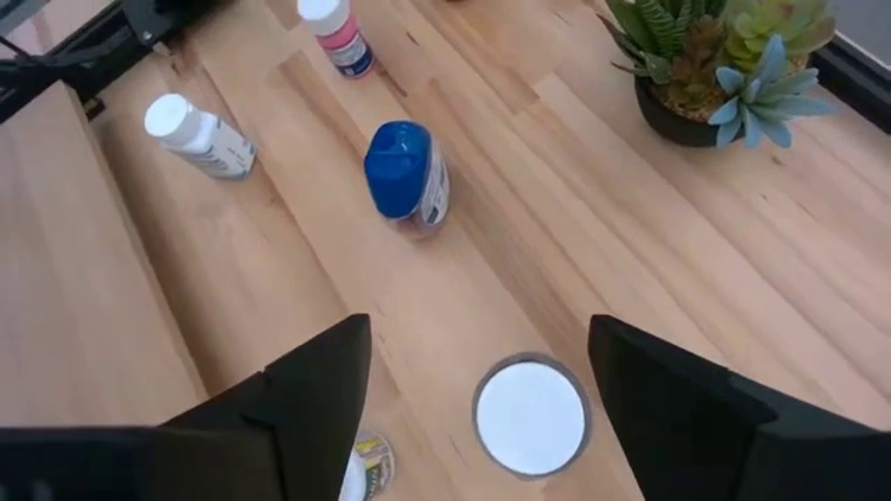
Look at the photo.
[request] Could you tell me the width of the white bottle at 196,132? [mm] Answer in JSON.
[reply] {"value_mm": 46}
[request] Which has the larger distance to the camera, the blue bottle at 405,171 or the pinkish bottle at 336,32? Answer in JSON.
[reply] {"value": "pinkish bottle"}
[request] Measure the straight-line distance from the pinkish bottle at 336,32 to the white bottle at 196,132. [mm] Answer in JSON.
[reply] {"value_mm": 141}
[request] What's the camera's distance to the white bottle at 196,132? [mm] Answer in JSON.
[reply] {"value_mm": 368}
